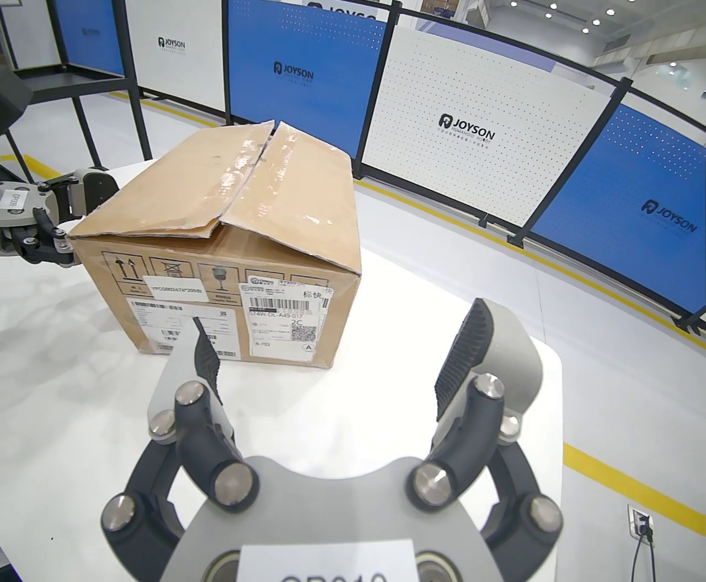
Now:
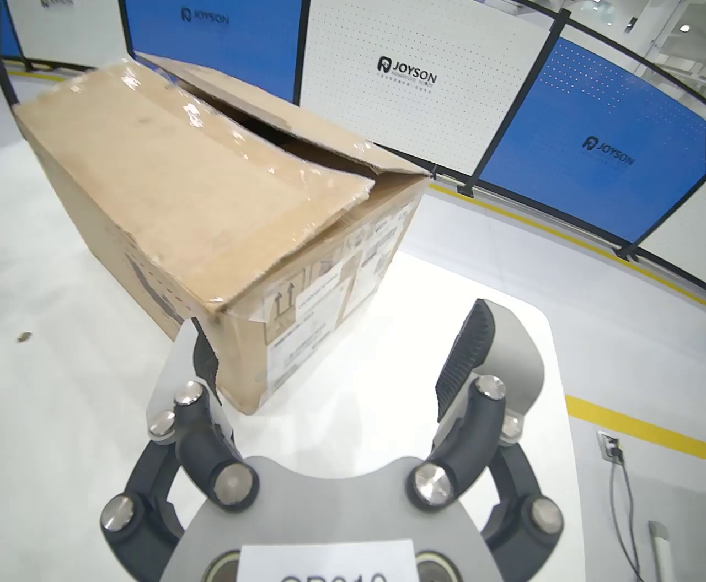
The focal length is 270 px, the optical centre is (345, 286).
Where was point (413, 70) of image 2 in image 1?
[473, 127]
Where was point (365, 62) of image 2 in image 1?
[428, 118]
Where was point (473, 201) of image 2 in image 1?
[522, 252]
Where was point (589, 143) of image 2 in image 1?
[649, 207]
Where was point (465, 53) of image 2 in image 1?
[523, 114]
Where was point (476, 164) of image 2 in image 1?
[528, 217]
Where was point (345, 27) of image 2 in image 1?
[413, 87]
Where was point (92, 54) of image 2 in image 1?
[193, 91]
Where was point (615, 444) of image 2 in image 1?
[646, 522]
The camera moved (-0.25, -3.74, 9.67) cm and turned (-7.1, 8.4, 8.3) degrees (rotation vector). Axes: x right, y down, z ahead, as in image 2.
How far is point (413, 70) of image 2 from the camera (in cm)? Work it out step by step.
Same point in image 1: (473, 127)
Lens distortion: too large to triangulate
Estimated depth: about 176.5 cm
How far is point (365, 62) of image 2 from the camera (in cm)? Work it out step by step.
Same point in image 1: (428, 118)
Lens distortion: too large to triangulate
Estimated depth: about 179.2 cm
